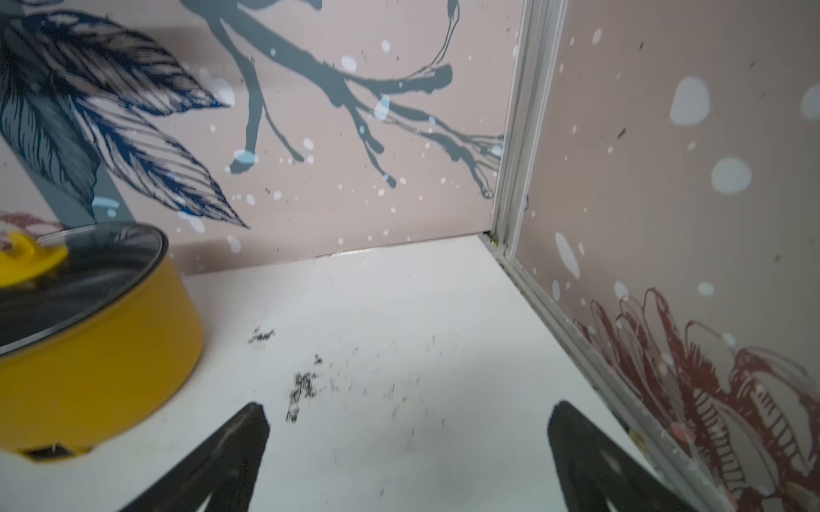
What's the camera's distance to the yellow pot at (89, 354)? about 20.8 centimeters
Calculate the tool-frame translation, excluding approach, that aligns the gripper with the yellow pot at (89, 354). 23.1 centimeters to the left; 6.6 centimeters down
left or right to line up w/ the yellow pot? left
